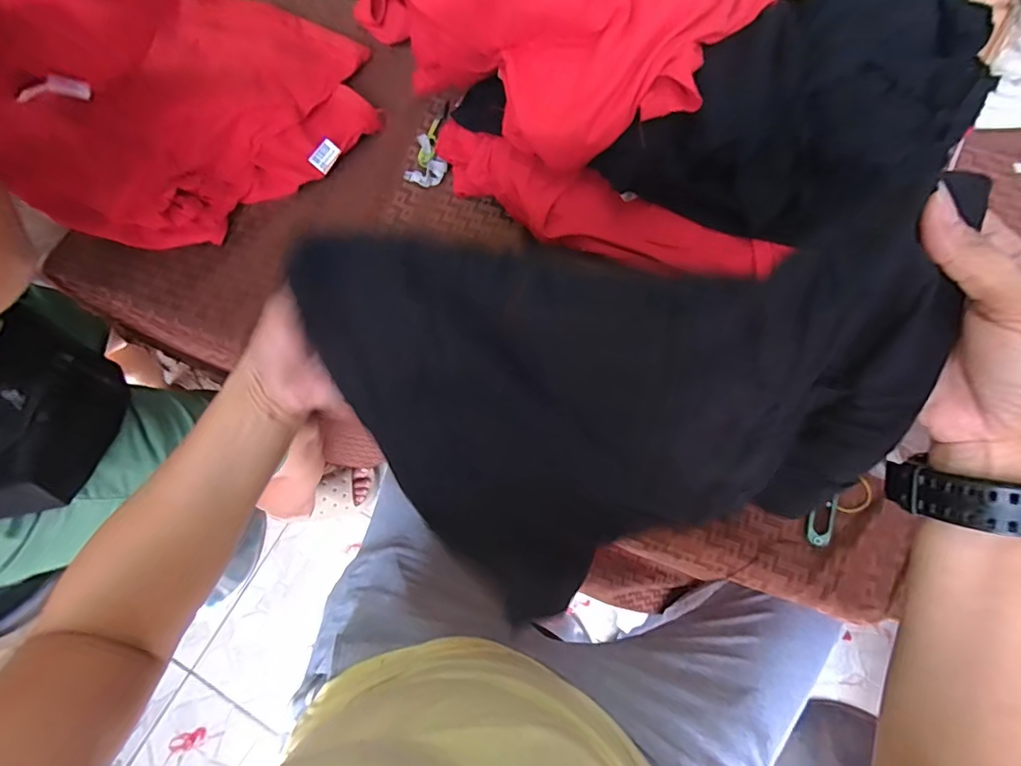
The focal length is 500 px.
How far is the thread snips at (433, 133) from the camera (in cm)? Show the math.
Endpoints: (444, 102), (425, 168)
Physical size ≈ 8.3 cm
Apparent size = √((444 − 425)² + (168 − 102)²) = 69 px
Depth = focal length × physical size ÷ apparent size = 500 × 8.3 ÷ 69 = 60.1 cm
